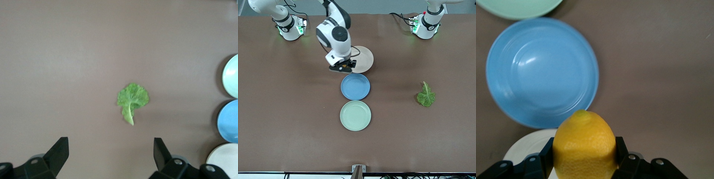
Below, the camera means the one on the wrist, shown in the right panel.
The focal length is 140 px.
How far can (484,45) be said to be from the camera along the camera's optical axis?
0.876ft

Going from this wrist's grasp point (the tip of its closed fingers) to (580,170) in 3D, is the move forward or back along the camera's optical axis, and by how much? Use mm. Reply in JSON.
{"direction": "back", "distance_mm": 46}

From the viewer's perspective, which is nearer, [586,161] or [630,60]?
[586,161]

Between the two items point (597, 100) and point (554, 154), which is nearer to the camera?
point (554, 154)

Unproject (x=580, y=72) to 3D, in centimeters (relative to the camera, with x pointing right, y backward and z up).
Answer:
(-2.9, -26.8, 3.3)

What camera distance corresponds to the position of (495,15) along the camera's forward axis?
0.258 m

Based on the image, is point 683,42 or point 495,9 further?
point 683,42

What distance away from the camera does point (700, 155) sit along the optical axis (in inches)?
12.90

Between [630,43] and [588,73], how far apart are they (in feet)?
0.327

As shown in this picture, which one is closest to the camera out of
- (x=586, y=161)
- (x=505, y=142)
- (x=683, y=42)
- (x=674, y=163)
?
(x=586, y=161)

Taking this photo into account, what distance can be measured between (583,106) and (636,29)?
175 mm

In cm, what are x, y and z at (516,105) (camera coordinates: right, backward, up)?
(-15.2, -27.4, -2.9)

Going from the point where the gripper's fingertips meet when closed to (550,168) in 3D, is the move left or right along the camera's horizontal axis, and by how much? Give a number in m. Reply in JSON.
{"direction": "left", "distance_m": 0.030}

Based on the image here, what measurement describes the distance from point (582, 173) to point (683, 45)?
289 mm

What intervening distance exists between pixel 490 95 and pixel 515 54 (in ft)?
0.330

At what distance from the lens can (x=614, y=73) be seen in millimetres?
285

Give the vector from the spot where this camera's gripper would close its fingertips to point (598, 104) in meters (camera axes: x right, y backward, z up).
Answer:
(0.015, -0.131, 0.030)

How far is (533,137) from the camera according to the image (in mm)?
279

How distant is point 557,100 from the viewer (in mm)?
280

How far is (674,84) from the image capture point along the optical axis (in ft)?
0.962

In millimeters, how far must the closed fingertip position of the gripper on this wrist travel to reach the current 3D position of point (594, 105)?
135

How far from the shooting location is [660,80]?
29.1 cm

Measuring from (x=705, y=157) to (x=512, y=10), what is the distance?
1.636 ft

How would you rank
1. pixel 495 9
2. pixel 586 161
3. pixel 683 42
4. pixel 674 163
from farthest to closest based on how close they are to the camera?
pixel 674 163 > pixel 683 42 > pixel 495 9 > pixel 586 161

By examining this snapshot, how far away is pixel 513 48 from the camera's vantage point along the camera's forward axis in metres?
0.257

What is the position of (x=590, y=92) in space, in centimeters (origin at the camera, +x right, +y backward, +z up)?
(-1.0, -26.7, -0.4)

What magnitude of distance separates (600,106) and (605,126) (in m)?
0.157
